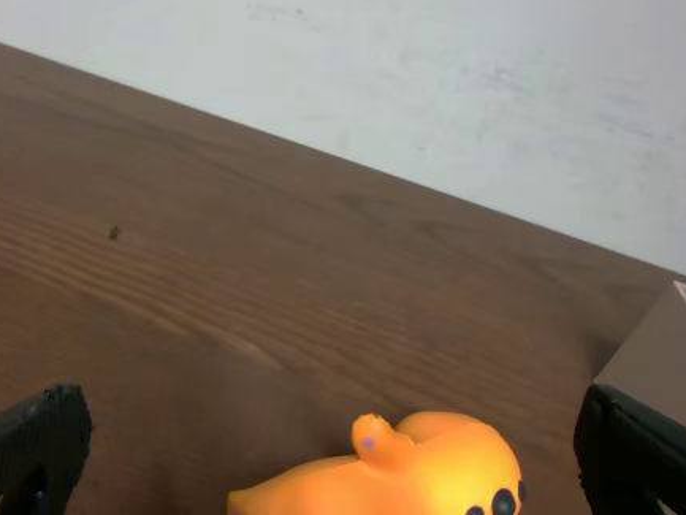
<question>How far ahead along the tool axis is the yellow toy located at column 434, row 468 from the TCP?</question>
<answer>0.075 metres</answer>
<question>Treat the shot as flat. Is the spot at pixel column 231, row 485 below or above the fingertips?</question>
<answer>Below</answer>
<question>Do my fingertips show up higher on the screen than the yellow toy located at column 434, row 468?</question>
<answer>Yes</answer>
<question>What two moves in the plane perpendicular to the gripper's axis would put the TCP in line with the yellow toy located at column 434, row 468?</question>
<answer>Right: 0.046 metres; down: 0.108 metres</answer>
